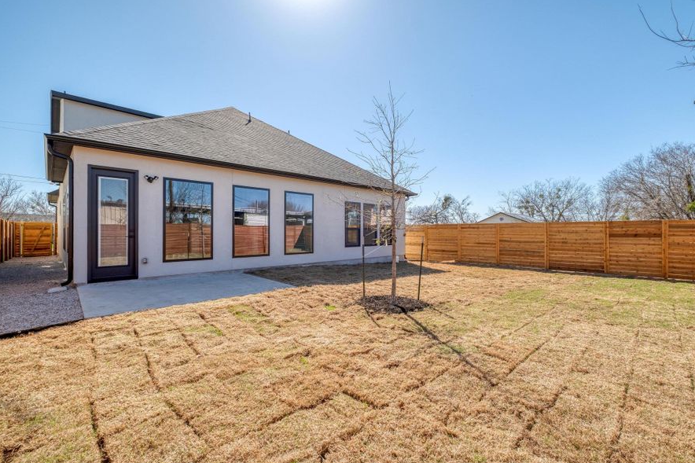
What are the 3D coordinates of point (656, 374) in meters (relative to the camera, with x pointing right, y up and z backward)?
(2.72, -1.26, -2.51)

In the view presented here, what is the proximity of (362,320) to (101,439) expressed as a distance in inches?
111

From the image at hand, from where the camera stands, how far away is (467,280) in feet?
24.5

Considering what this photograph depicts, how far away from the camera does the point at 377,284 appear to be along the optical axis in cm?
670

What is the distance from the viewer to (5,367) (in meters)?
2.55

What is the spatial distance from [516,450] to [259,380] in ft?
5.99

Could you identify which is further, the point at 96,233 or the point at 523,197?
the point at 523,197

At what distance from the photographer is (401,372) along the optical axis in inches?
98.2

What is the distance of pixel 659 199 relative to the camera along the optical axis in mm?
17768

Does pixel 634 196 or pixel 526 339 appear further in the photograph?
pixel 634 196

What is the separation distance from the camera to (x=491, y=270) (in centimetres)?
975

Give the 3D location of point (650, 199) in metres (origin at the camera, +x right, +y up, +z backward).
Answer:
(19.40, 2.05, -18.30)

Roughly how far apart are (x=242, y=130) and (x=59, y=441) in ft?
32.8

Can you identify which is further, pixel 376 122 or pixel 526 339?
pixel 376 122

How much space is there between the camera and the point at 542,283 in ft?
23.4

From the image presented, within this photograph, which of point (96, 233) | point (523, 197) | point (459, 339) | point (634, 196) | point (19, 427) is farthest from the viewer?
point (523, 197)

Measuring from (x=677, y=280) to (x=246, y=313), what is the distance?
11.1 meters

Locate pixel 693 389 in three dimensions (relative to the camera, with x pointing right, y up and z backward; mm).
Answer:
(2762, -1260, -2270)

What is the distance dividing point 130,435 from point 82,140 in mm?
6043

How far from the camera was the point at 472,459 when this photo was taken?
5.09ft

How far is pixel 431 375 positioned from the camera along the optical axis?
96.8 inches

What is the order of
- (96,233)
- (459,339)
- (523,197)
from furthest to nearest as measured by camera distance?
(523,197) → (96,233) → (459,339)

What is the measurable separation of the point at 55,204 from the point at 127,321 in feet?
62.6
